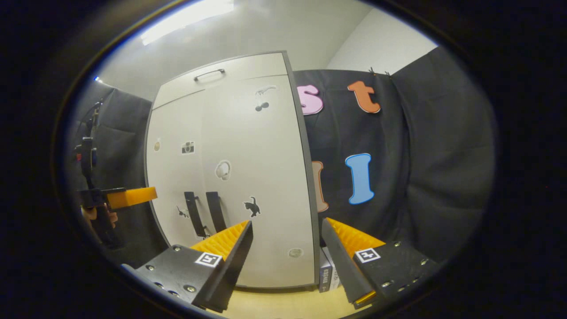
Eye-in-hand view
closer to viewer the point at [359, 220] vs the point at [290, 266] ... the point at [290, 266]
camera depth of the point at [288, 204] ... 12.8 in
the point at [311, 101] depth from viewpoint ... 29.2 in
